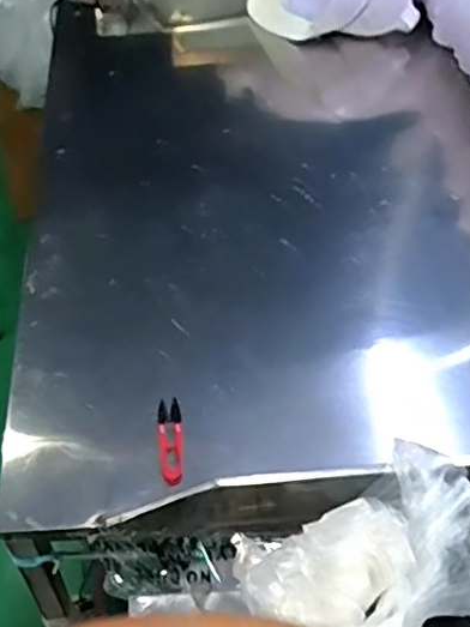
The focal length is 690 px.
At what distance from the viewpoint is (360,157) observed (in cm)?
104.1

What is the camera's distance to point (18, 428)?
707 millimetres

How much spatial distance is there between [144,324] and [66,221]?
21.6 centimetres

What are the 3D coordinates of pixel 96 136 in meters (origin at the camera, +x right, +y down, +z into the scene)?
(-0.208, -0.259, 1.051)

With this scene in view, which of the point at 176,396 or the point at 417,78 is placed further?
the point at 417,78

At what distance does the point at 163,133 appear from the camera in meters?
1.07

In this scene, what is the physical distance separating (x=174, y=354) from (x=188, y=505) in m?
0.21

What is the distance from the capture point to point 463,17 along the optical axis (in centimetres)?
117.4

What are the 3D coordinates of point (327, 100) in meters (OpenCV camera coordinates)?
(0.177, -0.414, 1.473)

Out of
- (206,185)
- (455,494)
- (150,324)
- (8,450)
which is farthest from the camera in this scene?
(206,185)

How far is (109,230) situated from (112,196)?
72mm

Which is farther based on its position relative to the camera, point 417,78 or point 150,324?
point 417,78

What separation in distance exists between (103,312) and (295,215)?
30.4 cm

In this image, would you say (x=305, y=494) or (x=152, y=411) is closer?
(x=305, y=494)

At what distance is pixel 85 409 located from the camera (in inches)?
28.17

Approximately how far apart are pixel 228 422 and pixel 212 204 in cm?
36.9

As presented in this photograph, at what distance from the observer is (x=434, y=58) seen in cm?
129.1

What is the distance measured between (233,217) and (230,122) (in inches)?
9.89

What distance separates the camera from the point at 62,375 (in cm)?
74.3

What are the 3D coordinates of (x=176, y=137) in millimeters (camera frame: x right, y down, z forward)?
(-91, -259, 1077)

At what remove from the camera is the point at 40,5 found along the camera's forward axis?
175.1cm

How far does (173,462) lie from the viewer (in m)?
0.66

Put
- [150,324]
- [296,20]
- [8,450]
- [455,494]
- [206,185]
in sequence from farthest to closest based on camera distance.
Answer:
[296,20] → [206,185] → [150,324] → [8,450] → [455,494]
